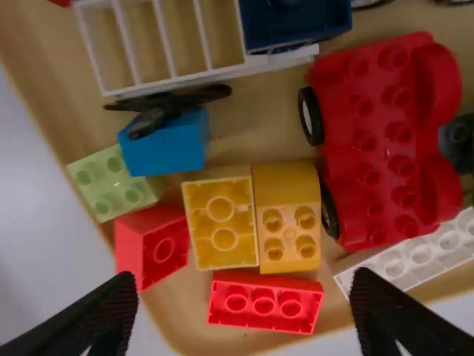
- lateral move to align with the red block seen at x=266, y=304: right by 0.5in
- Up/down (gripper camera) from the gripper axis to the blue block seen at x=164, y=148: up
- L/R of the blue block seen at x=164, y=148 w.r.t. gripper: left
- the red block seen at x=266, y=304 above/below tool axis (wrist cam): down by 2.7in
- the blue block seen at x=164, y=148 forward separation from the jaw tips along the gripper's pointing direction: 1.7in
